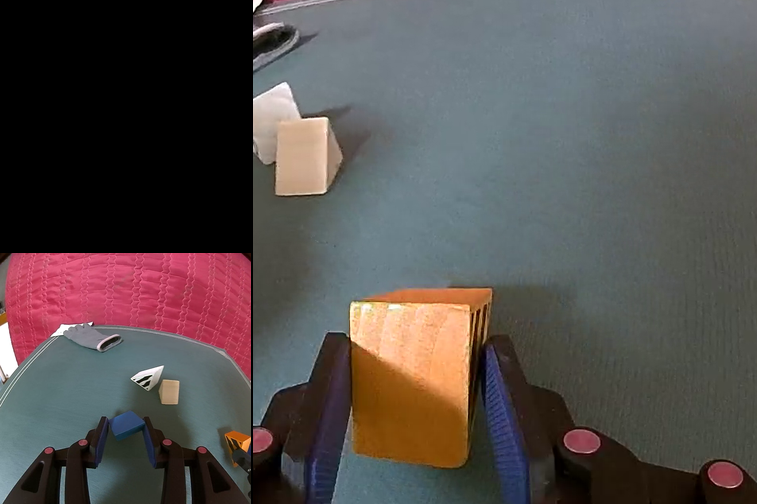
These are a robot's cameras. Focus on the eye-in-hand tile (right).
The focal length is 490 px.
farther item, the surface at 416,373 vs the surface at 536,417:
surface at 416,373
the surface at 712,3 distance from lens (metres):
0.354
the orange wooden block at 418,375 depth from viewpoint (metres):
0.108
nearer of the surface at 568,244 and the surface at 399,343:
surface at 399,343
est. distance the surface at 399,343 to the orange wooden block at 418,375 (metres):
0.009
